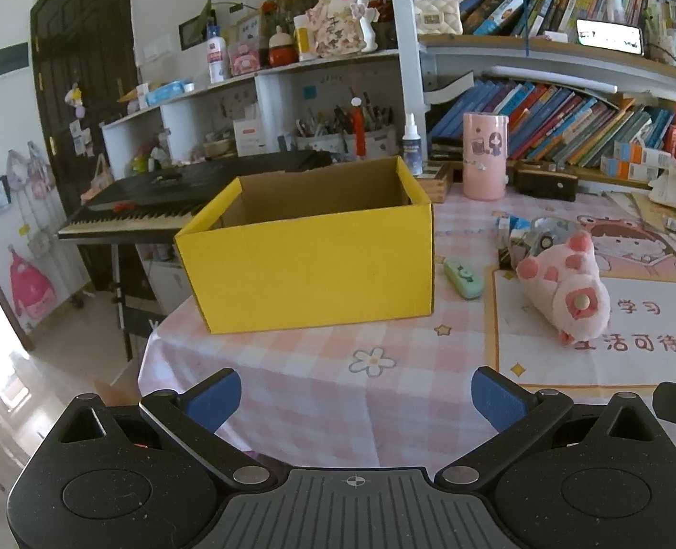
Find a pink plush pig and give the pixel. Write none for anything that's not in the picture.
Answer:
[569, 289]
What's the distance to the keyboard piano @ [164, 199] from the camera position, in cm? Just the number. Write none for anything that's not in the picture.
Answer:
87.5
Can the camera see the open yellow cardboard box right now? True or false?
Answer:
true
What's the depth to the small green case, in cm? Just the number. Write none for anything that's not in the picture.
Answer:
38.3
